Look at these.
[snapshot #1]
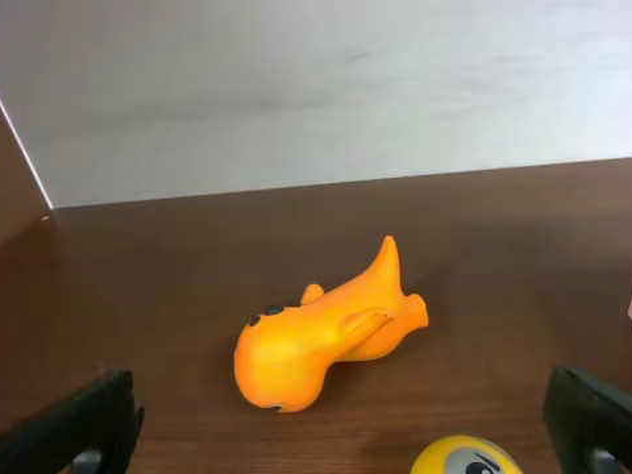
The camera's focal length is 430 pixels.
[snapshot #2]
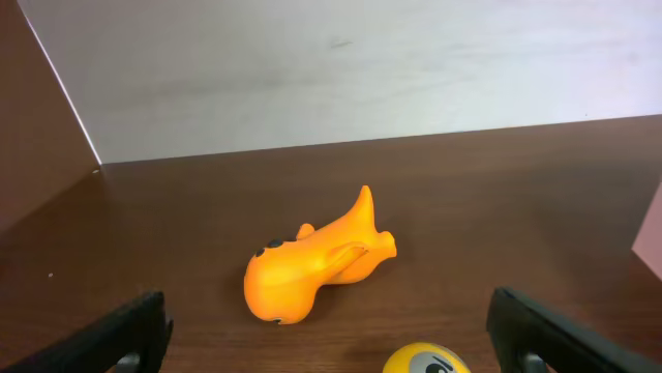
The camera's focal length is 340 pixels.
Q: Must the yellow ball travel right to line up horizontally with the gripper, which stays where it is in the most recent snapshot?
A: Nope.
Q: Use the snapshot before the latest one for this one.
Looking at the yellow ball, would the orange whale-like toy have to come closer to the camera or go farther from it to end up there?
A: Closer.
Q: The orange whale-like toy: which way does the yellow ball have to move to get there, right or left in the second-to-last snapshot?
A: Left.
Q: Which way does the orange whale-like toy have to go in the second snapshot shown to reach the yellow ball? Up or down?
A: Down.
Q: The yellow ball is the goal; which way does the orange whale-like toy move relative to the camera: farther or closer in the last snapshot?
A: Closer.
